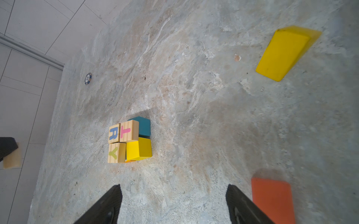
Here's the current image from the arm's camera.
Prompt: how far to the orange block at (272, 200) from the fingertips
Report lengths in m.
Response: 0.095 meters

